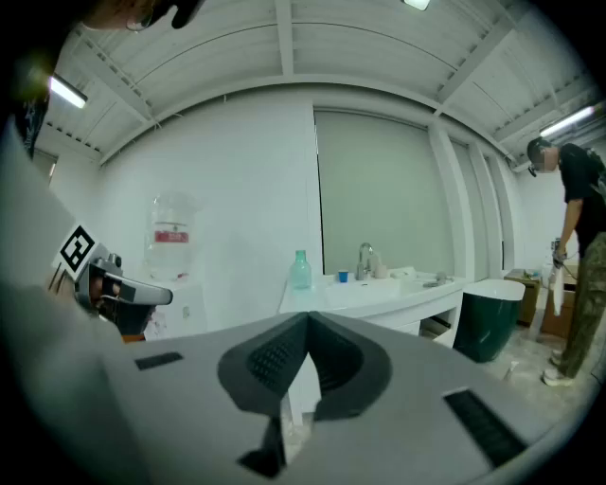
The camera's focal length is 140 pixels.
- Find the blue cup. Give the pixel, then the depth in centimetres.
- (342, 278), 90.6 centimeters
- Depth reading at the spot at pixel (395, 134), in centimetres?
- 126.6 centimeters
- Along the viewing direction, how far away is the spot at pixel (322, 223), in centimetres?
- 116.3 centimeters
